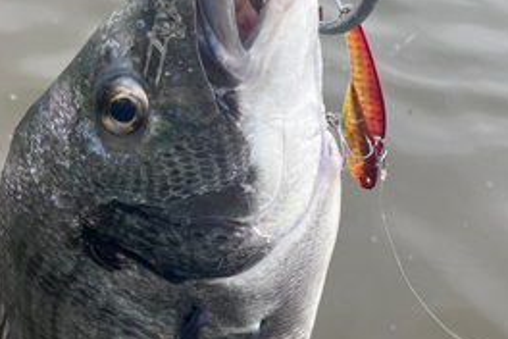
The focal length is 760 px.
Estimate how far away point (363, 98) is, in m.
0.37
